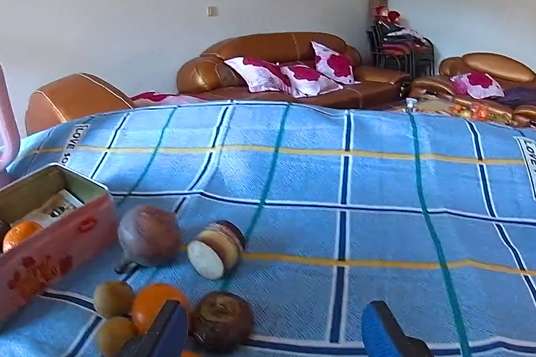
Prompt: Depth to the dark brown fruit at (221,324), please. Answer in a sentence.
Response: The dark brown fruit at (221,324) has a depth from the camera of 17.6 cm.

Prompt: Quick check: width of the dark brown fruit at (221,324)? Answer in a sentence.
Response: The real width of the dark brown fruit at (221,324) is roughly 3.4 cm.

